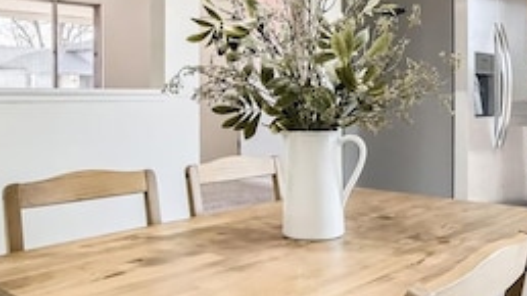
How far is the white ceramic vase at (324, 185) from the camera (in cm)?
139.6
